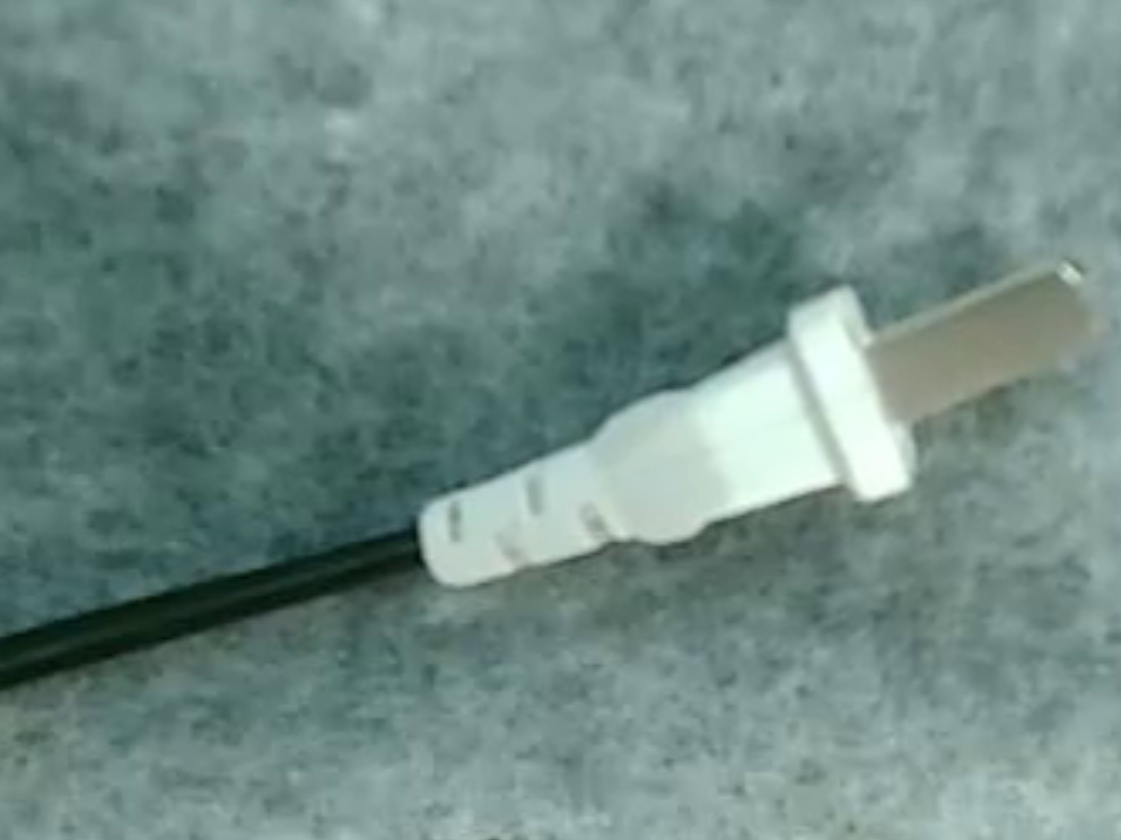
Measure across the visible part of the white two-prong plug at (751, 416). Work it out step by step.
Real size ≈ 4.5 cm
Edges: (522, 464), (1083, 347)
Size in pixels = √((1083 − 522)² + (464 − 347)²) = 573 px
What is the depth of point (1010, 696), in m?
0.134
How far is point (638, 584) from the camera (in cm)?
13.0
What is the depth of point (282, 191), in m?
0.118
